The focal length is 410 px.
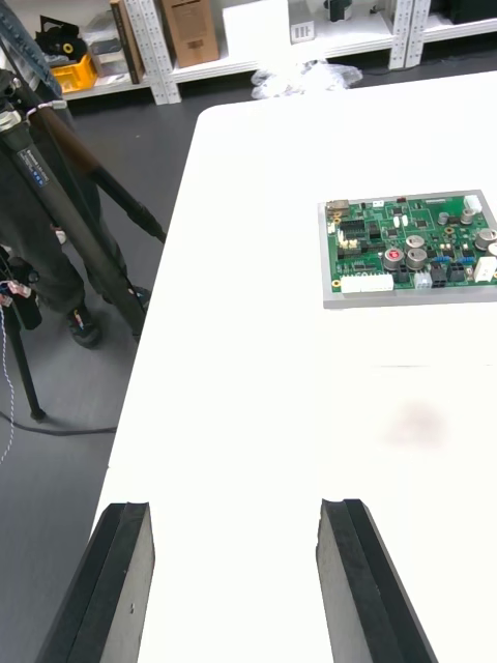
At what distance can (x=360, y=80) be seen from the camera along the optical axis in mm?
2308

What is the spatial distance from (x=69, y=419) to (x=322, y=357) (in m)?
1.124

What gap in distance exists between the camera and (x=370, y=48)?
227.3 cm

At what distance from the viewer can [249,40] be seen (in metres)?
2.272

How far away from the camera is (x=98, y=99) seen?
2.606 metres

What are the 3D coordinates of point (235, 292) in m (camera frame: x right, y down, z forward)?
(-0.016, -0.061, 0.664)

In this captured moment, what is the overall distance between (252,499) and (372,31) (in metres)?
2.763

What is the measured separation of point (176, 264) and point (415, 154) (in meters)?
0.527

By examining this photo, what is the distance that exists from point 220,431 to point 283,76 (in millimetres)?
2328

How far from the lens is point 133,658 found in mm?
82

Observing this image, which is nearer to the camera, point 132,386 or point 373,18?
point 132,386

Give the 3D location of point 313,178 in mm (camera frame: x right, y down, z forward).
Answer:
(136, -302, 808)

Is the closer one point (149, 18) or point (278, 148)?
point (278, 148)

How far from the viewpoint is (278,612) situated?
0.403m

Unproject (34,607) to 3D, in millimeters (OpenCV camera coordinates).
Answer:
(-565, 746, 1078)

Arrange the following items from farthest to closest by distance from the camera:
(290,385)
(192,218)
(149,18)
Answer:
(149,18) → (192,218) → (290,385)

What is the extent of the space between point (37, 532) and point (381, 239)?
4.171 ft

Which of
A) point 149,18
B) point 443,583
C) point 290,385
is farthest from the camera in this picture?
point 149,18

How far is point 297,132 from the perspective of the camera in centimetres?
92.1

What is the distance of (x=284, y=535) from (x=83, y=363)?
1.271m

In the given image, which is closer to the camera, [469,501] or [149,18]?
[469,501]

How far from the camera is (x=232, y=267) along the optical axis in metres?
0.696

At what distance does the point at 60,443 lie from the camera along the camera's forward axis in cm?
134.6
